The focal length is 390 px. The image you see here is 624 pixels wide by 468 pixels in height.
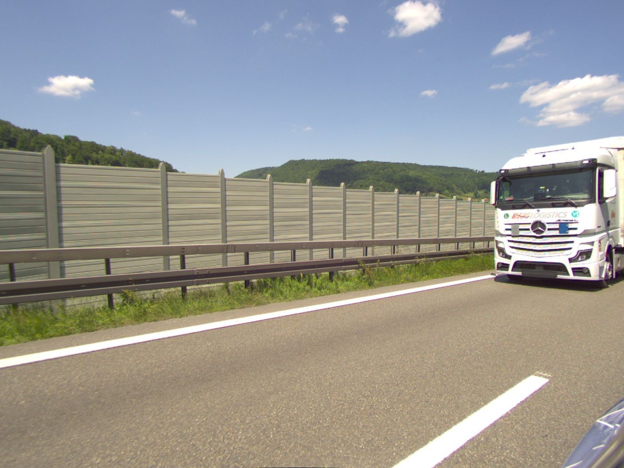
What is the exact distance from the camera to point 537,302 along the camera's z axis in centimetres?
800

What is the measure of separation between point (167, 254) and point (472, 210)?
22.2m

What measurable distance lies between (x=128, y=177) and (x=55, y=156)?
1817mm

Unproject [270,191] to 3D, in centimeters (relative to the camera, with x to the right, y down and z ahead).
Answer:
(-155, -150, 1414)

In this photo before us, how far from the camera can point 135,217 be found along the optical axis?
11005 mm

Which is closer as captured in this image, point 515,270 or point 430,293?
point 430,293

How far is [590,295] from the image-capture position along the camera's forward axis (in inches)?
349

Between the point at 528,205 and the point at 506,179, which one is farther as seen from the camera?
the point at 506,179

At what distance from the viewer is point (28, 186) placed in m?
9.17

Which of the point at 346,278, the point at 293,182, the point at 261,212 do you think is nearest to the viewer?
the point at 346,278

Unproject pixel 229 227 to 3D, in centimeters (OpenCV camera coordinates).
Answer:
(-281, -22, 1311)

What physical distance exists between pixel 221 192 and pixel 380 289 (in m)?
6.29

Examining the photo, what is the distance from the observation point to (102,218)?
10.4 metres

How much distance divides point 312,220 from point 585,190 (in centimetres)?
889

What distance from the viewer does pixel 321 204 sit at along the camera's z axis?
16.0 m

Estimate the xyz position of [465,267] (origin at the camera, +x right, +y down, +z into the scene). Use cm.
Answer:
(516, 109, 1330)

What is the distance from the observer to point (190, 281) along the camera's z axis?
23.3 feet

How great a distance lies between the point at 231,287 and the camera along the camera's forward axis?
803cm

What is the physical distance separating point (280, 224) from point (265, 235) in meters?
0.81

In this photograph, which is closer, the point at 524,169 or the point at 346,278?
the point at 346,278

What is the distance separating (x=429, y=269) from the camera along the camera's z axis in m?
12.2

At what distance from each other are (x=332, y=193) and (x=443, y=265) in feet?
18.6

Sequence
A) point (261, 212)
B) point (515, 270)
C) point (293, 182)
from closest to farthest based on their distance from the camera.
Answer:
point (515, 270)
point (261, 212)
point (293, 182)
